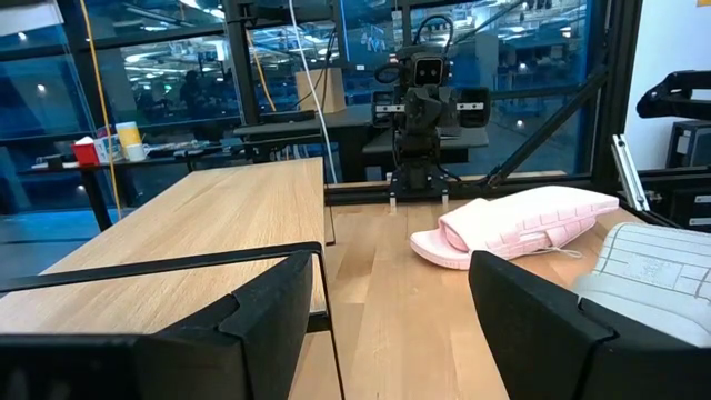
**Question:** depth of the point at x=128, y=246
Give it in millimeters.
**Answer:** 279

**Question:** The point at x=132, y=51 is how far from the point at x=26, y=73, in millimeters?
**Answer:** 902

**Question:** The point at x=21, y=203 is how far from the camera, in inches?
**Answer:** 133.6

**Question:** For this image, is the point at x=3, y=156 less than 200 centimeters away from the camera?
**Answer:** no

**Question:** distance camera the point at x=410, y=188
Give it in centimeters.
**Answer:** 75.0

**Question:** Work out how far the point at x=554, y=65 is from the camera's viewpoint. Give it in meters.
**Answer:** 2.902

